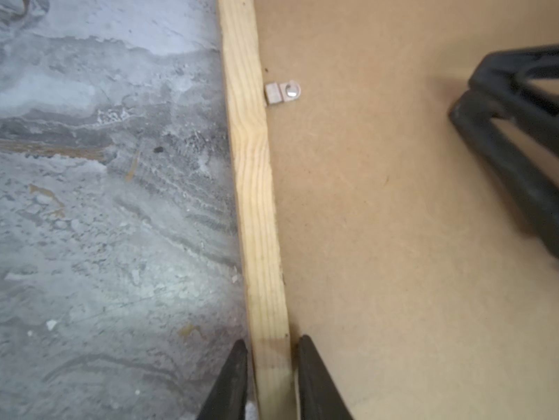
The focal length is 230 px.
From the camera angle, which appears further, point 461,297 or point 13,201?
point 461,297

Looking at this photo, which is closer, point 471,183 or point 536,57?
point 536,57

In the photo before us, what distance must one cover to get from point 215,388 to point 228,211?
2.41 inches

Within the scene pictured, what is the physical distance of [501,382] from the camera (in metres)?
0.110

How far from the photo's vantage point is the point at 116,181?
9.6cm

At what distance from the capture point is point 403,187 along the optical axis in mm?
107

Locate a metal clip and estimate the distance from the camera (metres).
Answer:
(282, 93), 0.100 metres

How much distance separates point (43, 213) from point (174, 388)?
3.33 inches

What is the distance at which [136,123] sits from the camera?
99 millimetres

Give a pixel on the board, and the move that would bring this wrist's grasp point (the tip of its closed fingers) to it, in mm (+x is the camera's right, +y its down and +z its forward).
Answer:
[378, 218], offset (47, -49, 12)

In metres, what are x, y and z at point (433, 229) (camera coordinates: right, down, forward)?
(0.070, 0.008, 0.108)

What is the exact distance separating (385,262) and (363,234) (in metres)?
0.015

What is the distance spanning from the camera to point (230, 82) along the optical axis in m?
0.087

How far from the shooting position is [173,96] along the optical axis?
10.3cm

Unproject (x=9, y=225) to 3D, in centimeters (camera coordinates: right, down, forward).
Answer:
(-10.5, 0.6, 8.8)

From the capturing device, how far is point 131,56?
0.101 m

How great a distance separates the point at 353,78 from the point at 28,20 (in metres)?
0.135

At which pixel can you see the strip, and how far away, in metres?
(252, 182), 0.086 metres

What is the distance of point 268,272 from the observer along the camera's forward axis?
3.31 inches
